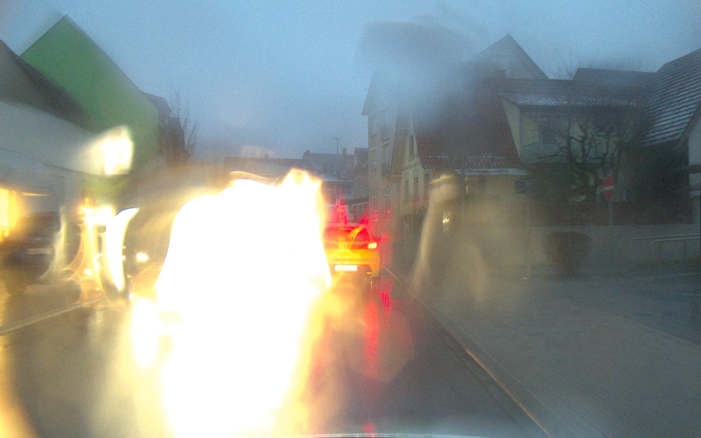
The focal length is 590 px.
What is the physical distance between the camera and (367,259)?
13.1 meters

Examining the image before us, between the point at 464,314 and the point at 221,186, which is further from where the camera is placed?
the point at 221,186

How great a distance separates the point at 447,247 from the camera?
2244 centimetres

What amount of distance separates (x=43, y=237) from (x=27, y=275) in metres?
0.77

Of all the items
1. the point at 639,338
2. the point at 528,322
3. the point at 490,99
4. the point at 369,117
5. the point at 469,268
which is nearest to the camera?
the point at 639,338

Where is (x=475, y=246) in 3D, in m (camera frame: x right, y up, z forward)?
(3.68, -0.92, 18.14)

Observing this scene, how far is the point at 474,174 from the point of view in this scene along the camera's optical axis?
1127 inches

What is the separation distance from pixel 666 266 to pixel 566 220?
4739mm

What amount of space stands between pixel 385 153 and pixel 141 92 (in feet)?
61.5

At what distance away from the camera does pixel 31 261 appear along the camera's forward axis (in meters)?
11.8

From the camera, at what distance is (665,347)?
659cm

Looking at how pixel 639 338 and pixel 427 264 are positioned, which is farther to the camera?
pixel 427 264

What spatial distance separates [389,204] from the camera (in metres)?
46.1

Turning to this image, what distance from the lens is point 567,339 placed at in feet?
23.8

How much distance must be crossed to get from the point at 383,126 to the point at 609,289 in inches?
1449

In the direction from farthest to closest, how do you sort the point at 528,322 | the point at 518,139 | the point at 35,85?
the point at 518,139
the point at 35,85
the point at 528,322

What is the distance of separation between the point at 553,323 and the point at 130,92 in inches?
1396

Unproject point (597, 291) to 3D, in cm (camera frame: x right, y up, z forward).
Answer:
(459, -138, 1123)

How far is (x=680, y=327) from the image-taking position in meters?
7.66

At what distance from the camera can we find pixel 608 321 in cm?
818

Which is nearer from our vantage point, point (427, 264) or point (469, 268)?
point (469, 268)

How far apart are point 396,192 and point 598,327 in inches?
1430

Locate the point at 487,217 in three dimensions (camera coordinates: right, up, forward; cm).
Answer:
(410, -7, 1838)
